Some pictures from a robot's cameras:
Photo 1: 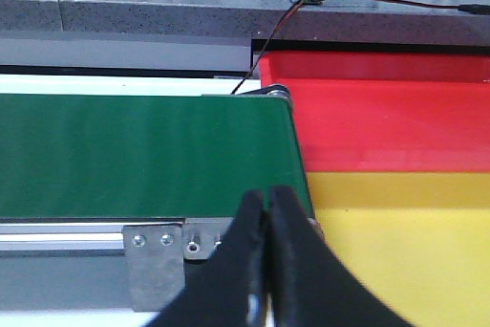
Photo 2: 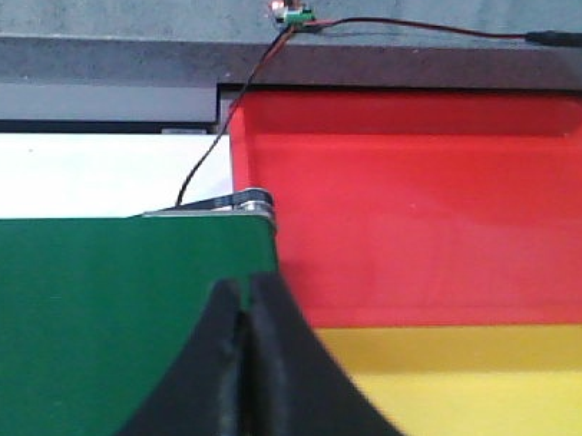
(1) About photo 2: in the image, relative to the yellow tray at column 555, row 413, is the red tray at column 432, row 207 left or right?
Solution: Left.
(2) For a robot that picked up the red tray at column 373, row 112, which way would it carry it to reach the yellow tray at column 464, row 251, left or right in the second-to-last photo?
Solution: Right.
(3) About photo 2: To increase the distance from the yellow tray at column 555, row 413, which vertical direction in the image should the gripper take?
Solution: Up.
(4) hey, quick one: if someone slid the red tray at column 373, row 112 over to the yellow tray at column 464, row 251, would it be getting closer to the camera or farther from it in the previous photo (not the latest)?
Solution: Closer.
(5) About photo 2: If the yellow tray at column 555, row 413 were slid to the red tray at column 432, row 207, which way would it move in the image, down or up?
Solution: Up.
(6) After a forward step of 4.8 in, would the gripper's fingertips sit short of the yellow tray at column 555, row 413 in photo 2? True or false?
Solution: True.
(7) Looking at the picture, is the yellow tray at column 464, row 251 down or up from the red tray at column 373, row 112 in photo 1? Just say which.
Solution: Down.
